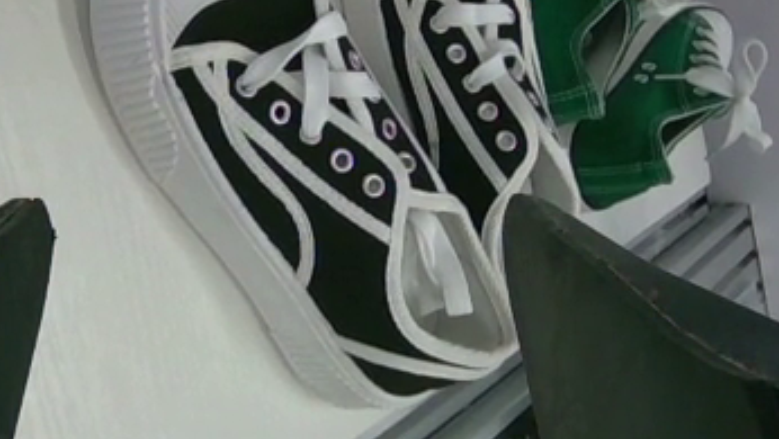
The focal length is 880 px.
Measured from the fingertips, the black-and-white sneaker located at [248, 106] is 177 millimetres away.
